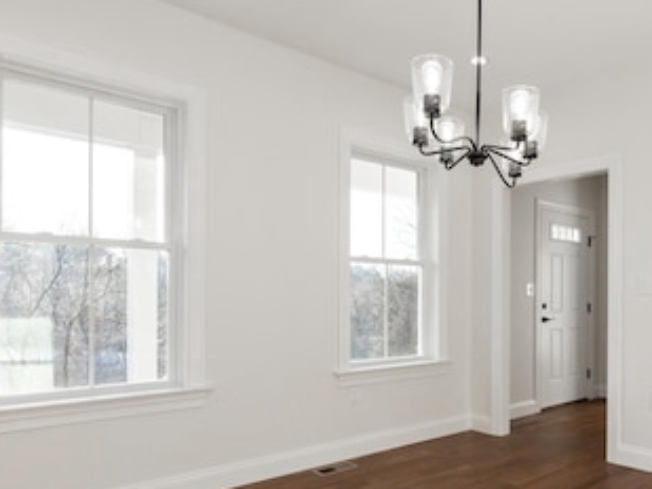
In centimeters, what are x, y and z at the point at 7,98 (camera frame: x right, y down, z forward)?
(-153, -71, 341)

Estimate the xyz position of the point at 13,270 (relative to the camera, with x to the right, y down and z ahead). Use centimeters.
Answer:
(-151, 16, 332)

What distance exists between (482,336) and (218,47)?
2958 millimetres

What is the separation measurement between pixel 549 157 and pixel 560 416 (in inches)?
104

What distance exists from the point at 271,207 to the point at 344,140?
0.80 metres

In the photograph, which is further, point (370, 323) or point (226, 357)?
point (370, 323)

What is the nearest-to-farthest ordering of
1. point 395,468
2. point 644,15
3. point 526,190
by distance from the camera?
1. point 644,15
2. point 395,468
3. point 526,190

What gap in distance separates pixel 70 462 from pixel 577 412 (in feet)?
14.6

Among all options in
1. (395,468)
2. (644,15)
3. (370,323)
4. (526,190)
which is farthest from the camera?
(526,190)

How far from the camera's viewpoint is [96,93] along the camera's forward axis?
3.62m

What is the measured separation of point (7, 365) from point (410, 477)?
231 centimetres

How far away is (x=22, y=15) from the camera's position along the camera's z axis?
11.0ft

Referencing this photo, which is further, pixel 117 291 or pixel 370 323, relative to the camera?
pixel 370 323

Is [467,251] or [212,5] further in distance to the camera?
[467,251]

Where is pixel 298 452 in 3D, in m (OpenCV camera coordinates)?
(-0.16, 1.44, 3.91)

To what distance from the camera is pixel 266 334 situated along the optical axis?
12.8 feet

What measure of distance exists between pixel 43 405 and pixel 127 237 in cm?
101

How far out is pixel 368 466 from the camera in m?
3.88

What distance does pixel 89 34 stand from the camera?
3.52m

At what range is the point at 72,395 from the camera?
3.36 metres

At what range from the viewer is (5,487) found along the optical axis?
309cm

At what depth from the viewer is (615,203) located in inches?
149

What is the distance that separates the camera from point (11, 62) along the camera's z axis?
3.36 meters
